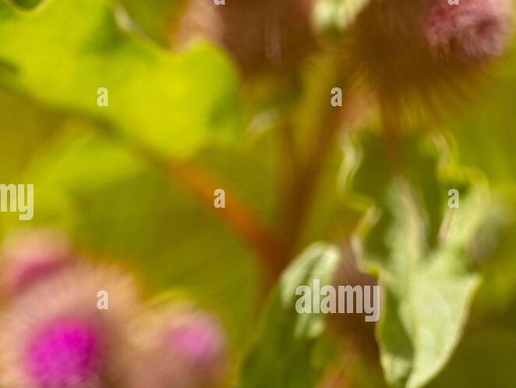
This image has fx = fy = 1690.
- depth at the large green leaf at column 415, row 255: 26.0 cm
